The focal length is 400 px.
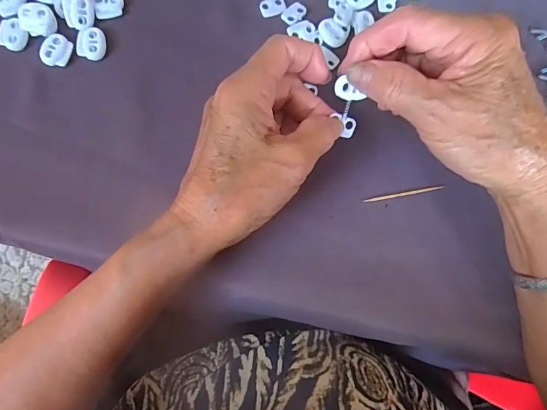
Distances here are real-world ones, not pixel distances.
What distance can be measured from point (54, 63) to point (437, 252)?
11.73 inches

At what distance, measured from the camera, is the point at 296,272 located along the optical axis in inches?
10.78

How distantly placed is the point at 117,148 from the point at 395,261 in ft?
0.687

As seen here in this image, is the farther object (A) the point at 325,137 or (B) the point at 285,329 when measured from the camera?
(B) the point at 285,329

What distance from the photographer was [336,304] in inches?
10.98

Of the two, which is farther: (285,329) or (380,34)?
(285,329)

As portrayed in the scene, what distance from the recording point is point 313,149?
224 millimetres

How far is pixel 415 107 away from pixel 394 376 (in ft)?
0.624

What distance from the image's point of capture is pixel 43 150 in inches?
10.21

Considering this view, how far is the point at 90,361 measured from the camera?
7.87 inches

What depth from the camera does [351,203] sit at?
28.9 centimetres

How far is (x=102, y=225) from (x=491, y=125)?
23.6 cm

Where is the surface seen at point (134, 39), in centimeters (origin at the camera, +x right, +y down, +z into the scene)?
(-9.8, -11.6, 28.2)

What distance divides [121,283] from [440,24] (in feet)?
0.690

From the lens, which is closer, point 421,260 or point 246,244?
point 246,244

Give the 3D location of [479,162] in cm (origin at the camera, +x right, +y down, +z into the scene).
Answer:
(10.9, -2.2, 22.6)

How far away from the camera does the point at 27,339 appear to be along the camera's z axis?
20.0 cm

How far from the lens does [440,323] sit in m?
0.293

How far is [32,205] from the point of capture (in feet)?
0.826

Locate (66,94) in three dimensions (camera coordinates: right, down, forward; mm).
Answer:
(-141, -75, 268)

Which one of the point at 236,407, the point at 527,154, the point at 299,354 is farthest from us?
the point at 299,354

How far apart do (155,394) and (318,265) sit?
5.81 inches

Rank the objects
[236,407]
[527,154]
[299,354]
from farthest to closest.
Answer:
[299,354] > [236,407] > [527,154]
